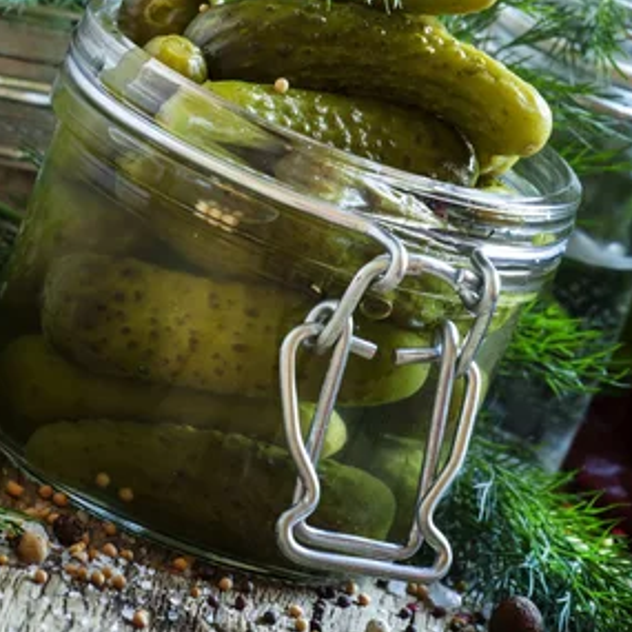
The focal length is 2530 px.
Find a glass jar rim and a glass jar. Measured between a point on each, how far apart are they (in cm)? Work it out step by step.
Glass jar rim: at (500, 209), depth ~ 46.9 cm
Glass jar: at (256, 324), depth ~ 45.9 cm
Offset across the image ~ 5.0 cm
Depth offset = 46.9 - 45.9 = 1.0 cm
Straight-line distance = sqrt(offset across the image**2 + depth offset**2) = sqrt(5.0**2 + 1.0**2) = 5.1 cm
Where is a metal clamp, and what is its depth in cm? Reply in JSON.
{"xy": [444, 415], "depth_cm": 45.6}
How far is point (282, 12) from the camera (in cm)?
48.1
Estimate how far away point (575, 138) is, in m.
0.581
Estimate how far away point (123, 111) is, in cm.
47.3
